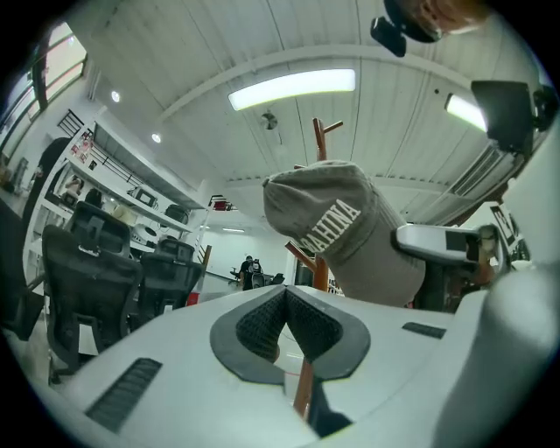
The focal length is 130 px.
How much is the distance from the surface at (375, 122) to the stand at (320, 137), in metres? 1.64
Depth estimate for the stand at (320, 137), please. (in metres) 0.38
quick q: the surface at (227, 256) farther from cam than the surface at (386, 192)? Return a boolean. true
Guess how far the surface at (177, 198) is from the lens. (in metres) 1.70
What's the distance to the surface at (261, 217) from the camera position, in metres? 4.55
